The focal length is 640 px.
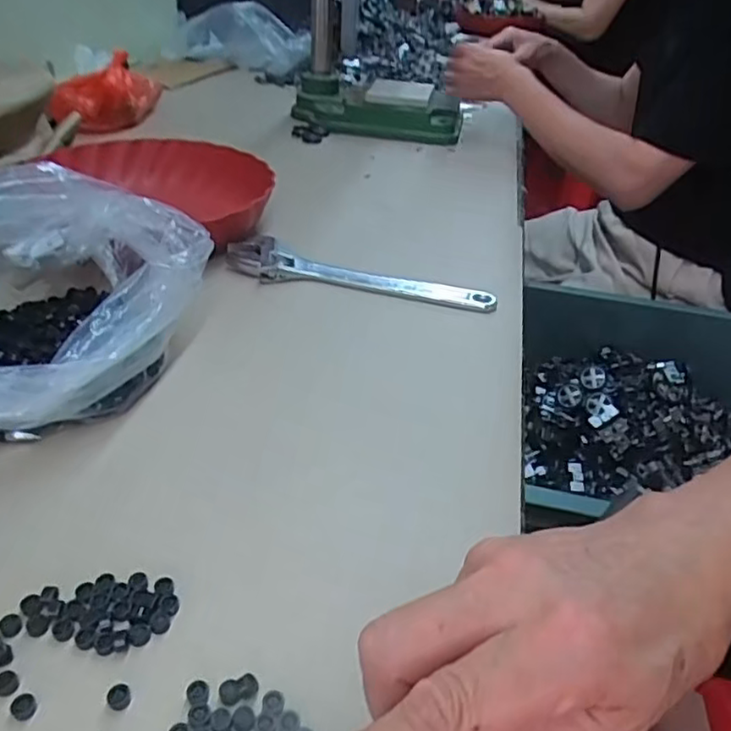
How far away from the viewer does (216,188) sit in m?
0.683

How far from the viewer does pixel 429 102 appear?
2.975 feet

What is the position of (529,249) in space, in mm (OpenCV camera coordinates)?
(299, -213, 1173)

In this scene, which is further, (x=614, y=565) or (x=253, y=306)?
(x=253, y=306)

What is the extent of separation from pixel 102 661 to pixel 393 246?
58.5cm

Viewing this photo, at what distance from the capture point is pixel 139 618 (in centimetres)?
29.2

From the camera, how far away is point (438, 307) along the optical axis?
0.544 metres

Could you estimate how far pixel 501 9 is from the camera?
5.168 ft

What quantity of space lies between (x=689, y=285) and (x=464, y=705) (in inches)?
34.47

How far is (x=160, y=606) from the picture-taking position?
0.299 meters

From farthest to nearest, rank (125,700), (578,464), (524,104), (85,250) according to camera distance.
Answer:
(524,104) > (578,464) > (85,250) > (125,700)

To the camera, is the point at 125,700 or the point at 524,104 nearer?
the point at 125,700

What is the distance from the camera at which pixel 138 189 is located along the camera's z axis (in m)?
0.691

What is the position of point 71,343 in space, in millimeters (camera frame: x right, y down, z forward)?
(-171, -13, 373)

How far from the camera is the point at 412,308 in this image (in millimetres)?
547

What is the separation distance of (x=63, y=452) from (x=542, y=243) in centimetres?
96.0

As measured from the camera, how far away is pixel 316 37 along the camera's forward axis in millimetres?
934

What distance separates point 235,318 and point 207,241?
9.7 centimetres

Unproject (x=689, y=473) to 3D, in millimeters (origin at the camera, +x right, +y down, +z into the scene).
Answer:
(296, 99, 586)

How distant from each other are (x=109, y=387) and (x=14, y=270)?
122mm

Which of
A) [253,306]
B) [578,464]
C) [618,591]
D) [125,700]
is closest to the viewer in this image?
[618,591]

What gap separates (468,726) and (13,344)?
364mm

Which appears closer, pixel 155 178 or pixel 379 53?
pixel 155 178
